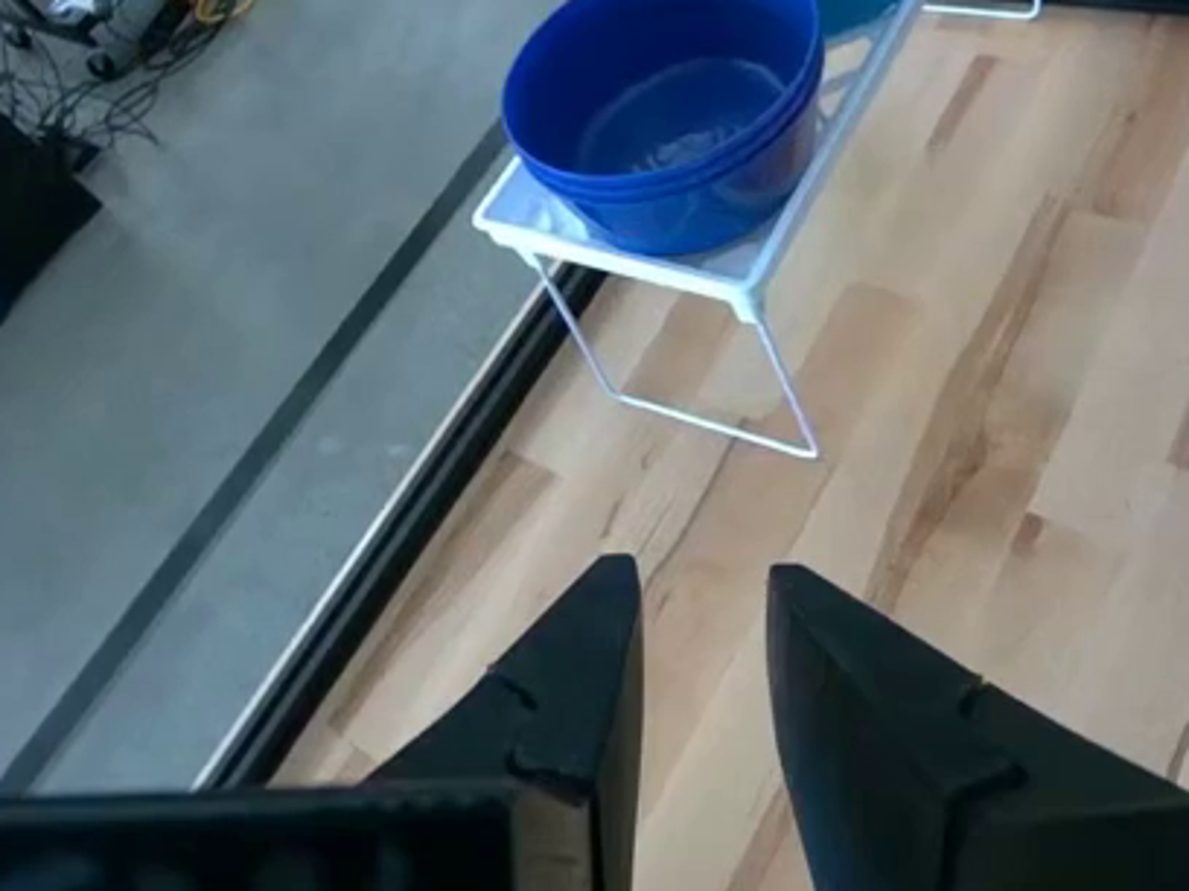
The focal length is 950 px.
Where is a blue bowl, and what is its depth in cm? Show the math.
Location: (660, 97)
Edge pixels: (505, 93), (813, 111)
Apparent size = sqrt((813 - 505)^2 + (111 - 93)^2) = 309 px
Actual size: about 11.8 cm
Depth = focal length * actual size / apparent size = 950 * 11.8 / 309 = 36.3 cm
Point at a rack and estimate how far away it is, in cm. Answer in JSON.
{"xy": [523, 219], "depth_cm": 39.3}
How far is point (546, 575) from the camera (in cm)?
48.7
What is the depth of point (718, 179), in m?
0.326
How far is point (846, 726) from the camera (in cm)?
7.8
